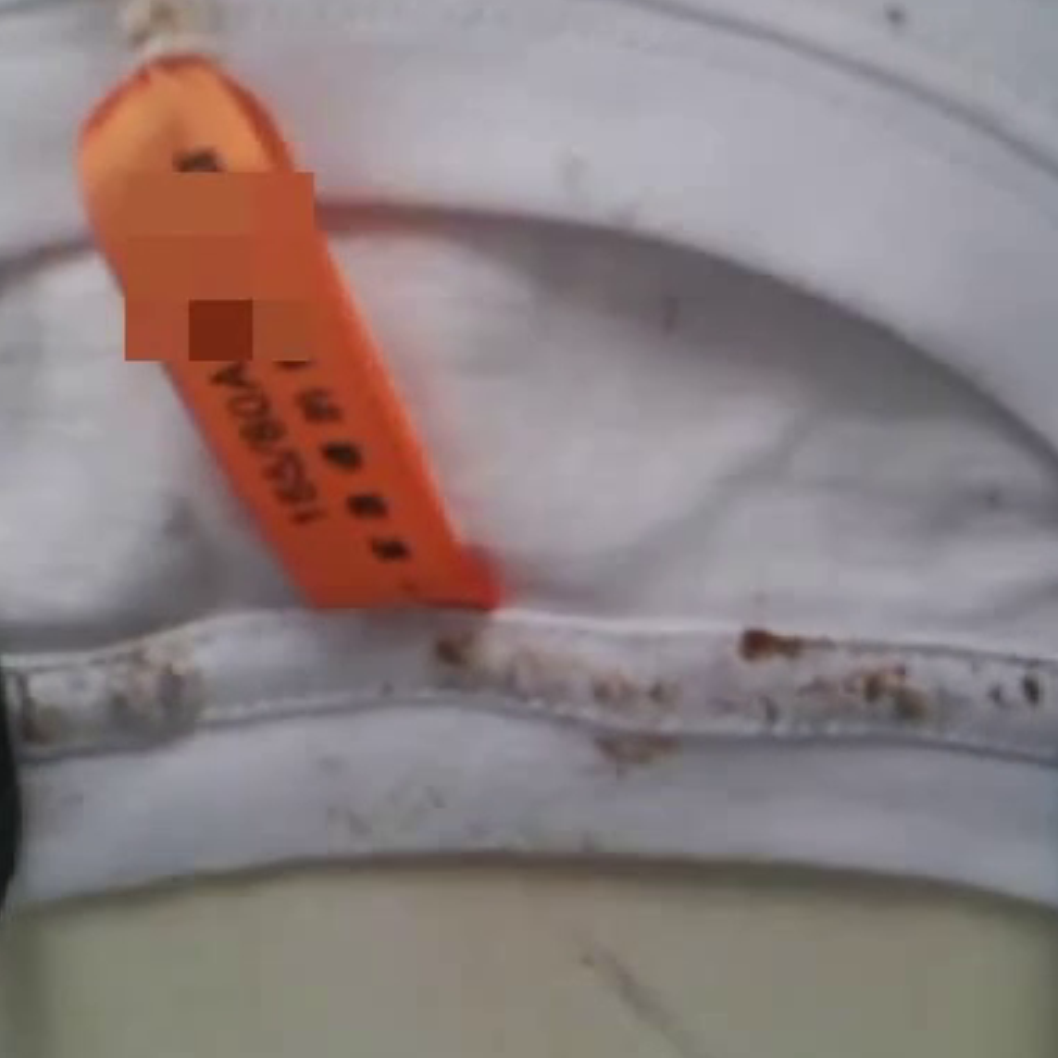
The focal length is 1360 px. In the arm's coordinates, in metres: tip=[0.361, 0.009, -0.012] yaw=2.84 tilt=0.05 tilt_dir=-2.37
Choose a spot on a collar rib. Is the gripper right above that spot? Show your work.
Collar rib: at (578, 703)
Spot straight below the gripper: (563, 755)
Error right in the image ≈ 0.000 m
Error up in the image ≈ 0.009 m
Image right, in the arm's axes = (cos(yaw), sin(yaw)) = (cos(2.84), sin(2.84)) = (-0.955, 0.297)
Image up, in the arm's axes = (-sin(yaw), cos(yaw)) = (-0.297, -0.955)
Move = error right × image right + error up × image up = 0.000 × (-0.955, 0.297) + 0.009 × (-0.297, -0.955) = (-0.003, -0.009) m
Goal = tip + move = (0.361, 0.009) + (-0.003, -0.009) = (0.358, 0.000) m
Distance to move = √((-0.003)² + (-0.009)²) = 0.009 m
Lined up (within 0.02 m)? 0.009 < 0.02, so yes
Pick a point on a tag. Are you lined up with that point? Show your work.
Tag: at (270, 367)
Spot straight below the gripper: (563, 755)
Error right in the image ≈ -0.021 m
Error up in the image ≈ 0.040 m
Image right, in the arm's axes = (cos(yaw), sin(yaw)) = (cos(2.84), sin(2.84)) = (-0.955, 0.297)
Image up, in the arm's axes = (-sin(yaw), cos(yaw)) = (-0.297, -0.955)
Move = error right × image right + error up × image up = -0.021 × (-0.955, 0.297) + 0.040 × (-0.297, -0.955) = (0.008, -0.044) m
Goal = tip + move = (0.361, 0.009) + (0.008, -0.044) = (0.369, -0.035) m
Distance to move = √(0.008² + (-0.044)²) = 0.045 m
Lined up (within 0.02 m)? 0.045 ≥ 0.02, so no
